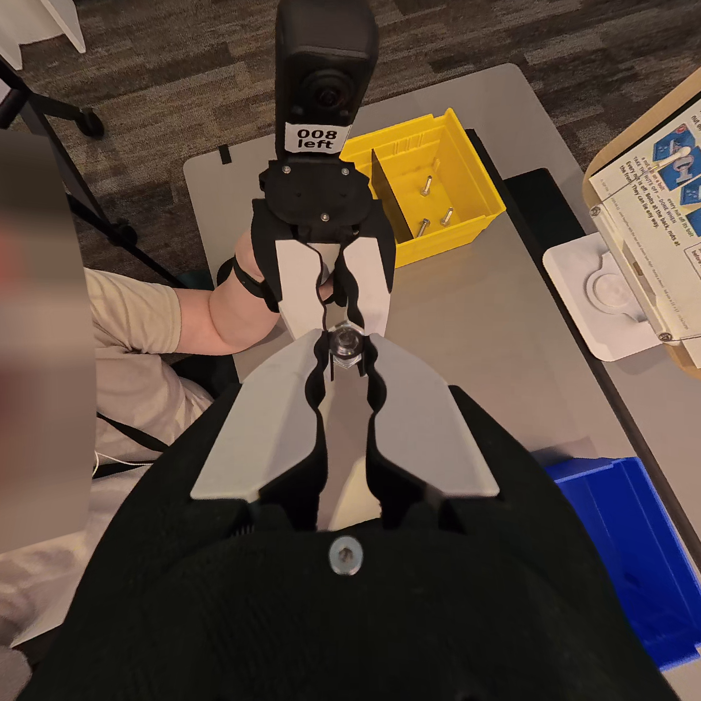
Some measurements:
| shallower of the surface at x=439, y=363 and the surface at x=374, y=456 | The surface at x=374, y=456 |
| shallower of the surface at x=127, y=84 and the surface at x=503, y=88 | The surface at x=503, y=88 |
| shallower of the surface at x=412, y=166 and the surface at x=662, y=92 | The surface at x=412, y=166 |
| depth of the surface at x=259, y=107 | 155.6 centimeters |
